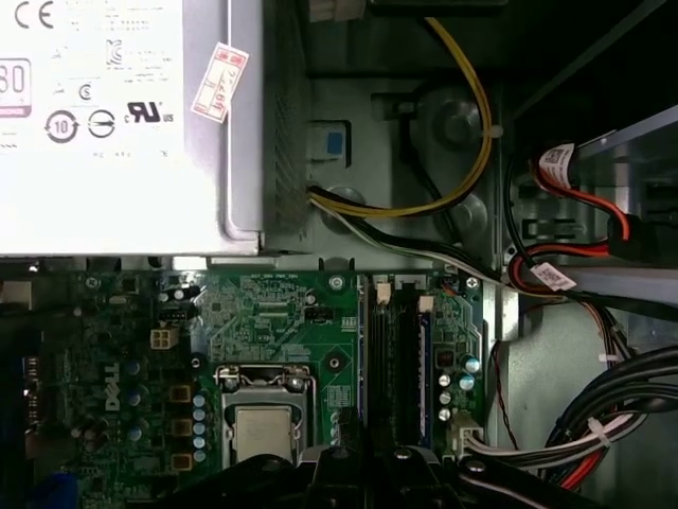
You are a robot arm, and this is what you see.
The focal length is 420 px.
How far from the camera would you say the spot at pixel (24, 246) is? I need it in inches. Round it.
3 in
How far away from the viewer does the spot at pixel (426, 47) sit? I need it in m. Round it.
0.20 m
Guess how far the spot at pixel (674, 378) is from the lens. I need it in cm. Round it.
16 cm
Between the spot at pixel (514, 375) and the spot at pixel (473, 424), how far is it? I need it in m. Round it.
0.05 m
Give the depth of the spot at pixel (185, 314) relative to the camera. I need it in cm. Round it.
22 cm
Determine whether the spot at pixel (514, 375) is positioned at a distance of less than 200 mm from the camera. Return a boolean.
false
